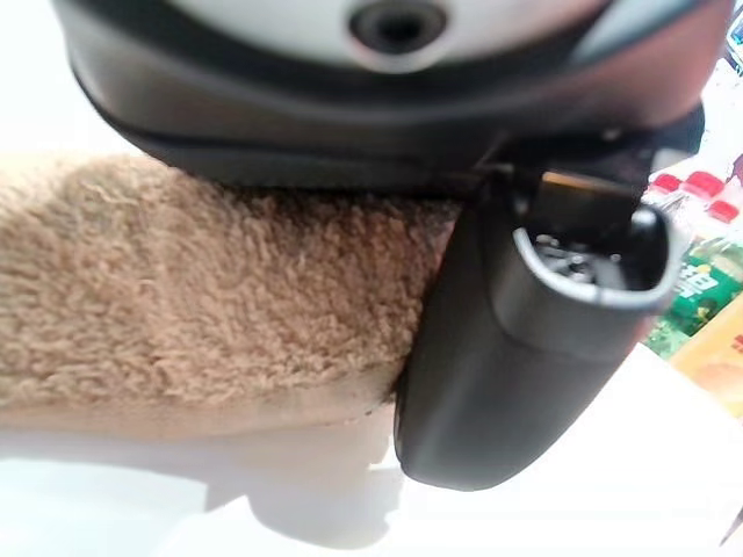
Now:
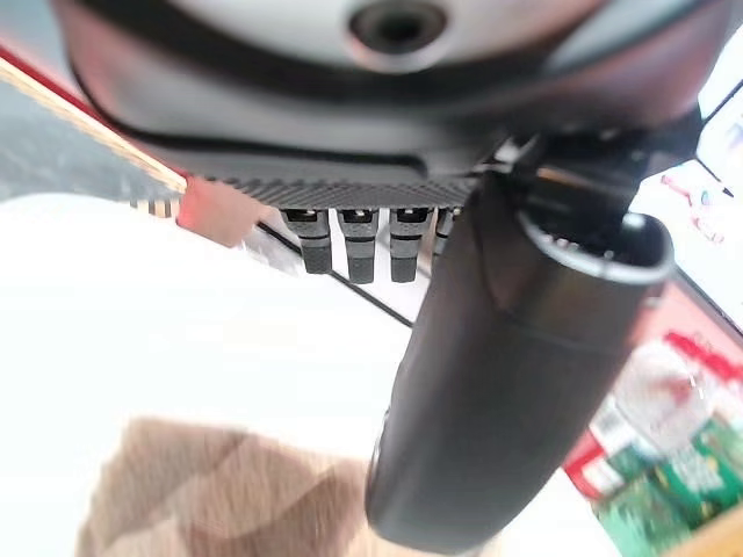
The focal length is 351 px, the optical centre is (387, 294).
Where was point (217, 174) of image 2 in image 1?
on the gripper
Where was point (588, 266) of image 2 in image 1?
on the gripper
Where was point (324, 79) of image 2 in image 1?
on the gripper
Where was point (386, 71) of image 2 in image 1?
on the gripper
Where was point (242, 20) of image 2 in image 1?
on the gripper
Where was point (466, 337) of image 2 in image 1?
on the gripper
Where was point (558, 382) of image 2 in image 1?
on the gripper
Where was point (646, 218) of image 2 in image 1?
on the gripper
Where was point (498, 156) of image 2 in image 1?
on the gripper
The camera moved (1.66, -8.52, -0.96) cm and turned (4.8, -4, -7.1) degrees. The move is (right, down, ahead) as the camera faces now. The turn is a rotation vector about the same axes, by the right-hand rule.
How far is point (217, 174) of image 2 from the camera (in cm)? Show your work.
Same point in image 1: it moves with the camera, so can't triangulate
Depth by eye ≈ 6.7 cm
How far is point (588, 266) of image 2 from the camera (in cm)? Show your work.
Same point in image 1: it moves with the camera, so can't triangulate
Depth by eye ≈ 5.1 cm
